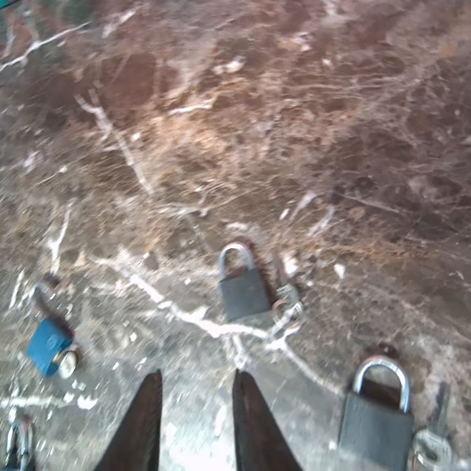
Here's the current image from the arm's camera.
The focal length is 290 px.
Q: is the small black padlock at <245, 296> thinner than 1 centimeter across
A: No.
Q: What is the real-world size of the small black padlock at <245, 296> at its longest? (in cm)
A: About 5.2 centimeters, I think.
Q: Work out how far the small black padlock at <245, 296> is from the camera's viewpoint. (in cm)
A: It's 19.5 centimeters away.
